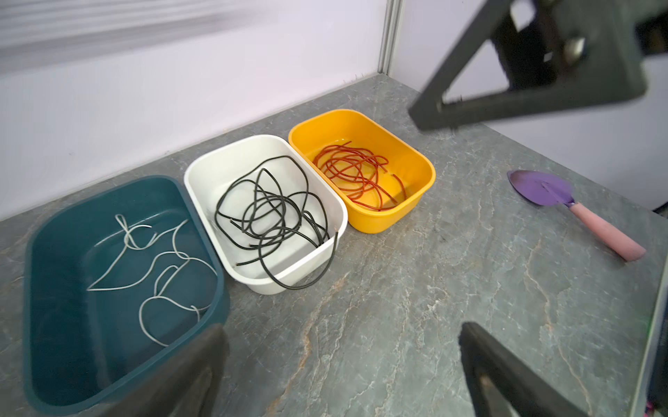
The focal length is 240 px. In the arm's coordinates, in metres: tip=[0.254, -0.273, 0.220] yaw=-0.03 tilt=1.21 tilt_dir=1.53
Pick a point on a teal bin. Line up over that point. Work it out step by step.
Teal bin: at (91, 355)
Going straight down, the gripper lands at: (330, 400)
Offset right in the image ≈ -0.259 m
Offset up in the image ≈ 0.038 m
Image right, in the arm's axes = (cos(yaw), sin(yaw)) = (cos(-0.03), sin(-0.03)) = (1.000, -0.030)
Image up, in the arm's axes = (-sin(yaw), cos(yaw)) = (0.030, 1.000)
Move = offset right · image right + offset up · image up = -0.259 · (1.000, -0.030) + 0.038 · (0.030, 1.000) = (-0.258, 0.046) m
Target = tip + move = (0.254, -0.273) + (-0.258, 0.046) = (-0.004, -0.227) m
Length of the move = √((-0.258)² + 0.046²) = 0.262 m
Lined up before the move (within 0.02 m)? 0.262 ≥ 0.02, so no
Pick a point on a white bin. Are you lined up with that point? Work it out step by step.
White bin: at (219, 167)
Going straight down, the gripper lands at: (330, 400)
Offset right in the image ≈ -0.189 m
Offset up in the image ≈ 0.286 m
Image right, in the arm's axes = (cos(yaw), sin(yaw)) = (cos(-0.03), sin(-0.03)) = (1.000, -0.030)
Image up, in the arm's axes = (-sin(yaw), cos(yaw)) = (0.030, 1.000)
Move = offset right · image right + offset up · image up = -0.189 · (1.000, -0.030) + 0.286 · (0.030, 1.000) = (-0.180, 0.292) m
Target = tip + move = (0.254, -0.273) + (-0.180, 0.292) = (0.074, 0.019) m
Length of the move = √((-0.180)² + 0.292²) = 0.343 m
Lined up (within 0.02 m)? 0.343 ≥ 0.02, so no
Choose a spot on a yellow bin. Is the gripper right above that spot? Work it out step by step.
Yellow bin: at (339, 126)
Going straight down, the gripper lands at: (330, 400)
Offset right in the image ≈ 0.016 m
Offset up in the image ≈ 0.417 m
Image right, in the arm's axes = (cos(yaw), sin(yaw)) = (cos(-0.03), sin(-0.03)) = (1.000, -0.030)
Image up, in the arm's axes = (-sin(yaw), cos(yaw)) = (0.030, 1.000)
Move = offset right · image right + offset up · image up = 0.016 · (1.000, -0.030) + 0.417 · (0.030, 1.000) = (0.029, 0.417) m
Target = tip + move = (0.254, -0.273) + (0.029, 0.417) = (0.283, 0.144) m
Length of the move = √(0.029² + 0.417²) = 0.418 m
Lined up (within 0.02 m)? 0.418 ≥ 0.02, so no
